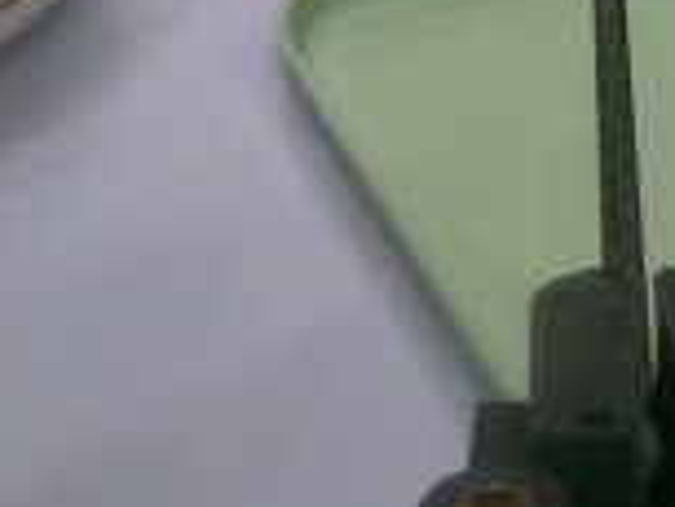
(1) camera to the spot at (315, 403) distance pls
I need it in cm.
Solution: 21.1 centimeters.
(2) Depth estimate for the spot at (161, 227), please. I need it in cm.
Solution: 23.9 centimeters.
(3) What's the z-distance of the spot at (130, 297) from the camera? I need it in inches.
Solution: 8.9 inches.
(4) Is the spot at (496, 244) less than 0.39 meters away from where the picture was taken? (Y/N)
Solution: Y.
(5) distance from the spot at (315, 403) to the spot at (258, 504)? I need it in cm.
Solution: 2.5 centimeters.
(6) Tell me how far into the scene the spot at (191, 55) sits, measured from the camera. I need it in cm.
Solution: 27.6 centimeters.
